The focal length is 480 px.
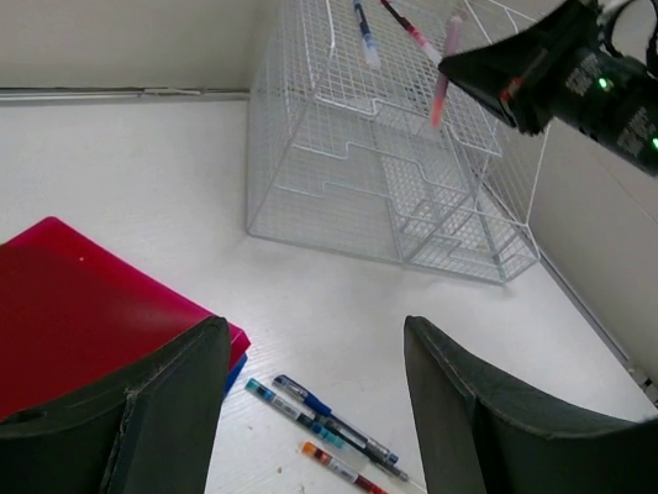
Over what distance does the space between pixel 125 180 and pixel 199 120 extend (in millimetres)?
161

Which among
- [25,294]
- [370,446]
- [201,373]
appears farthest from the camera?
[370,446]

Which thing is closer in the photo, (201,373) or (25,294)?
(201,373)

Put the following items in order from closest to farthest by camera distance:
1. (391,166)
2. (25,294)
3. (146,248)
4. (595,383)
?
1. (25,294)
2. (146,248)
3. (595,383)
4. (391,166)

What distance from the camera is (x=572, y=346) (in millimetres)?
703

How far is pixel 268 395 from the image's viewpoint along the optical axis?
0.465 meters

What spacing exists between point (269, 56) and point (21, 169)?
0.342m

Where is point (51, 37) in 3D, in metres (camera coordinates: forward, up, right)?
(0.564, 0.239, -0.318)

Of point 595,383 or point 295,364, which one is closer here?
point 295,364

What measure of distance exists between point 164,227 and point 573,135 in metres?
0.651

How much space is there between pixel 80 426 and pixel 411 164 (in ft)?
2.569

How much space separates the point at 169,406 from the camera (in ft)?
0.312

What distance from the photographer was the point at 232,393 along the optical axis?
18.01 inches

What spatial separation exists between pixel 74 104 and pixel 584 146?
74.5 centimetres

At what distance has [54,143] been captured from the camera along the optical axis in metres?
0.552

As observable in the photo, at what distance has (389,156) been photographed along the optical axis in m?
0.793

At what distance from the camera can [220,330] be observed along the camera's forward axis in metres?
0.137

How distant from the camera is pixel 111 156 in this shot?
22.59 inches

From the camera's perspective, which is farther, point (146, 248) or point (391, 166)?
point (391, 166)

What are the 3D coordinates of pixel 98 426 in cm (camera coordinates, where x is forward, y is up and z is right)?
(6.8, -2.6, -3.3)

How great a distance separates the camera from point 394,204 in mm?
719

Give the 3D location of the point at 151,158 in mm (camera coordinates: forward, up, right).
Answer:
(596, 107, -217)

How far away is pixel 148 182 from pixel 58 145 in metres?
0.105
